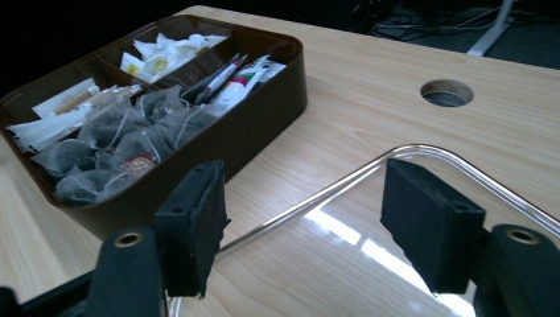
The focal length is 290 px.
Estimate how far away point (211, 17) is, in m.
0.556
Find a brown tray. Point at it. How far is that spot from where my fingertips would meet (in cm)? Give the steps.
Where the fingertips would meet: at (302, 175), depth ≈ 11.2 cm
Brown tray: at (238, 135), depth ≈ 24.6 cm
Forward = object depth - fingertip depth = 24.6 - 11.2 = 13.4 cm
Right of the fingertips ≈ -4.4 cm
Down from the fingertips ≈ -2.6 cm
Distance = √(forward² + right² + down²) = √(13.4² + (-4.4)² + (-2.6)²) = 14.3 cm
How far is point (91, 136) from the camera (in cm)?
24.2
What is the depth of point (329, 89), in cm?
33.4
